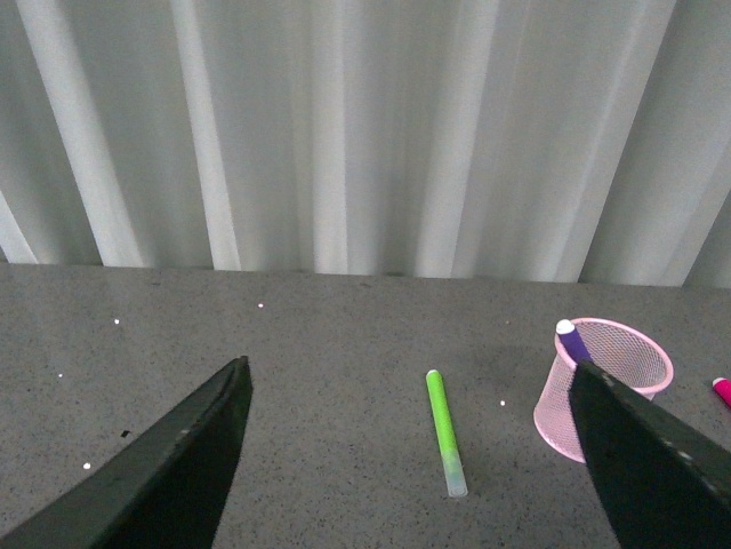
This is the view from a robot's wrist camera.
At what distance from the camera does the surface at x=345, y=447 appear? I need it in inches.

16

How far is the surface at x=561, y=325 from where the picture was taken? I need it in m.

0.37

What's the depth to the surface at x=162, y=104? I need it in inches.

22

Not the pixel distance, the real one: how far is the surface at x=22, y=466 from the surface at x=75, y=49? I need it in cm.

42

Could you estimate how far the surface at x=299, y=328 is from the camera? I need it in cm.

54

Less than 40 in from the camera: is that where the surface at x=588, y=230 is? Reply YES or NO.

YES

